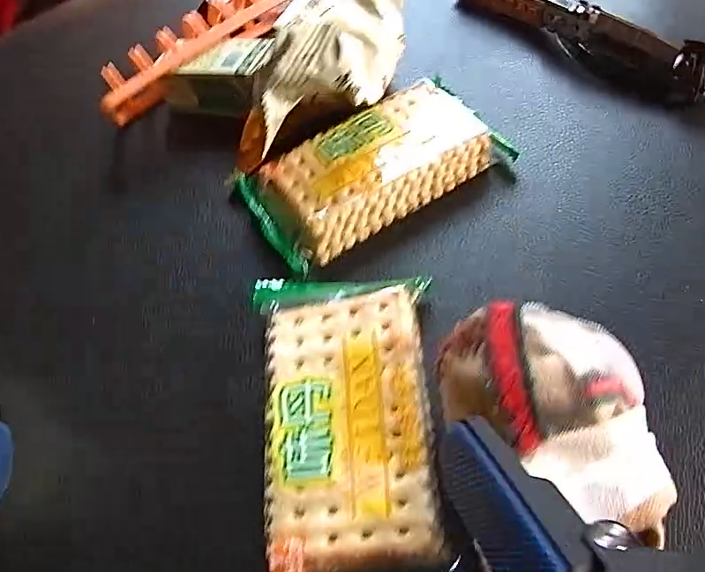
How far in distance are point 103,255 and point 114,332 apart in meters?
0.047

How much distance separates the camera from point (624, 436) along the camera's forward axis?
0.116 meters

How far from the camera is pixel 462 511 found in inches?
4.28

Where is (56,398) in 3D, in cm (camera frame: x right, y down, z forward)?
(-12.2, 5.0, 20.1)

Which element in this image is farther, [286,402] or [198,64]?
[198,64]

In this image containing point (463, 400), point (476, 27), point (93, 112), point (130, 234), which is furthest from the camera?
point (93, 112)

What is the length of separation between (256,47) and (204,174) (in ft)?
0.236

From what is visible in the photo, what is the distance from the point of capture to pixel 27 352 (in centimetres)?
21.7

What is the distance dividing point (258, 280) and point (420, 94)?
10.7 centimetres

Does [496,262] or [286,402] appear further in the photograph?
[496,262]

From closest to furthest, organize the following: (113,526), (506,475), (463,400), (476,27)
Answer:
1. (506,475)
2. (463,400)
3. (113,526)
4. (476,27)

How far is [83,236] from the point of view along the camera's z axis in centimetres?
24.9

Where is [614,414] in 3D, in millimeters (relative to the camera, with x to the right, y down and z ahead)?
(65, 31, 118)

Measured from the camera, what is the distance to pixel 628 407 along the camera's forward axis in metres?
0.119

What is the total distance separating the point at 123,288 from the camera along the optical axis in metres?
0.227

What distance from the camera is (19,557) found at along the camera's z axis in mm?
163

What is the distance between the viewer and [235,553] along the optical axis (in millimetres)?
158

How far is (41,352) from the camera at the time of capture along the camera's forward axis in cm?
21.5

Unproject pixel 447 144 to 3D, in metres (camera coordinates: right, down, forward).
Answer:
(0.039, -0.054, 0.207)

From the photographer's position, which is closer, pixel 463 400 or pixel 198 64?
pixel 463 400

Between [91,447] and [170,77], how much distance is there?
7.58 inches

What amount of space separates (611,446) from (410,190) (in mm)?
125

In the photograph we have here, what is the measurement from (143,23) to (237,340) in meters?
0.303
